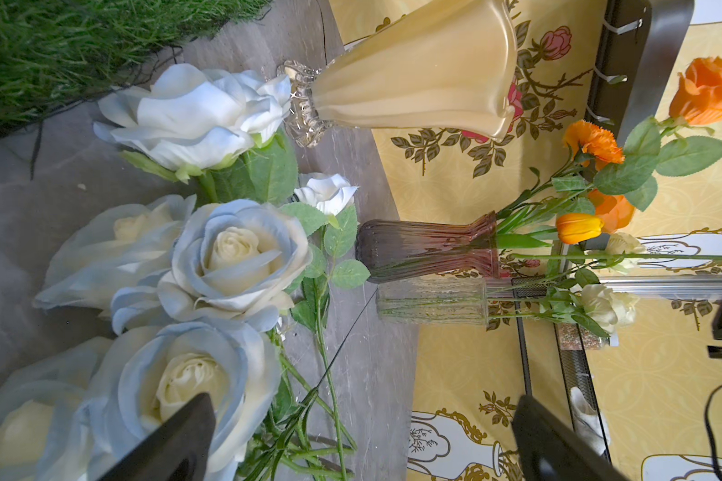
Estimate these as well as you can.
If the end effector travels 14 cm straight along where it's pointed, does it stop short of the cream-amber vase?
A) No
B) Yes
B
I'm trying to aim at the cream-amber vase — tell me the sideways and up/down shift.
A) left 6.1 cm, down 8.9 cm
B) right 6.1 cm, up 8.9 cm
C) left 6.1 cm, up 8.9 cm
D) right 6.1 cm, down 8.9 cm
B
